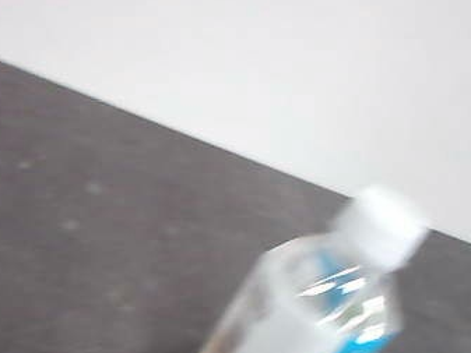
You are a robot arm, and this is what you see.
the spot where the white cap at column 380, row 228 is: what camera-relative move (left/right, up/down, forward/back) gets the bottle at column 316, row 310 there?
Right 2.2 cm, then up 3.1 cm, then back 1.0 cm.
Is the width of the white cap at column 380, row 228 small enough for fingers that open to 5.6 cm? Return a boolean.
True
